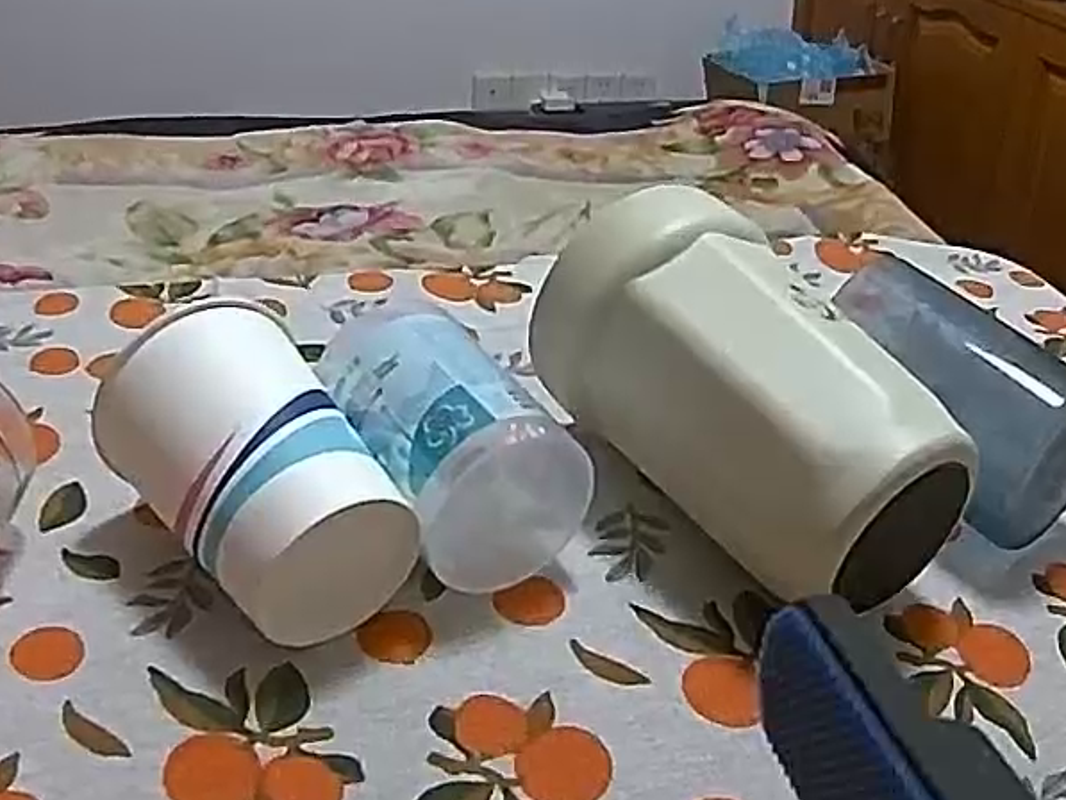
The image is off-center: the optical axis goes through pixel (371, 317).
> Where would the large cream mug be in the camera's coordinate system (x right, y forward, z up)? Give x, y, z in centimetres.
[10.3, 28.2, -2.8]
